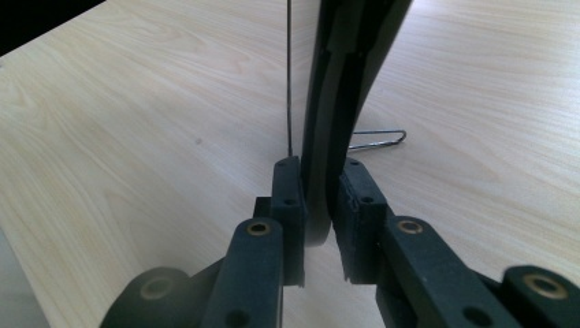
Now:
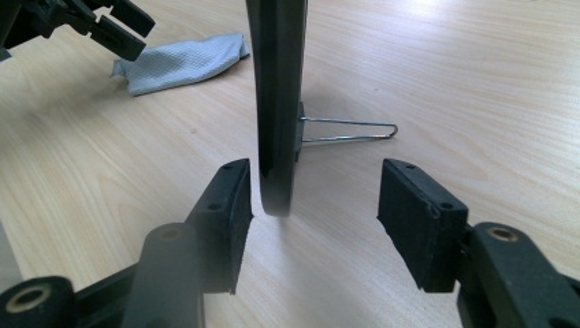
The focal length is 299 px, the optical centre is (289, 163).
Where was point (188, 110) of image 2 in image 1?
[190, 119]
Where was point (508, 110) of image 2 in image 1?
[514, 107]
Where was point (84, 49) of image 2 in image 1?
[76, 57]
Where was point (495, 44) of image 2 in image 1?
[497, 38]
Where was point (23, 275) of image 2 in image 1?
[40, 300]
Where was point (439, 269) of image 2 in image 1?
on the gripper
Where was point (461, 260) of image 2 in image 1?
on the gripper
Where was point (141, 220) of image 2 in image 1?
[154, 238]
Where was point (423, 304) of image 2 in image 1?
hidden
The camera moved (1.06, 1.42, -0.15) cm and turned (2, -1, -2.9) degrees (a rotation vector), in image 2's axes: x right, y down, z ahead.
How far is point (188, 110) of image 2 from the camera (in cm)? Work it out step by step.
In image 1: (190, 119)
Lens distortion: small
With the camera's turn undone = (190, 119) rotated by (-2, 1, 2.9) degrees = (198, 125)
Shift in y = 125 - 110 = 15 px
Pixels from centre = 125 - 163 = -38 px
Depth = (focal length * move down - pixels from centre * move ahead) / shift = (299 * 1.42 - (-38) * (-0.15)) / 15 = (424.58 - 5.7) / 15 = 418.88 / 15 = 27.9 cm
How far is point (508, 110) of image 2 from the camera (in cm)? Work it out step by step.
In image 1: (514, 107)
Lens distortion: small
With the camera's turn undone = (514, 107) rotated by (-2, 1, 2.9) degrees = (523, 129)
Shift in y = 129 - 110 = 19 px
Pixels from centre = 129 - 163 = -34 px
Depth = (focal length * move down - pixels from centre * move ahead) / shift = (299 * 1.42 - (-34) * (-0.15)) / 19 = (424.58 - 5.1) / 19 = 419.48 / 19 = 22.1 cm
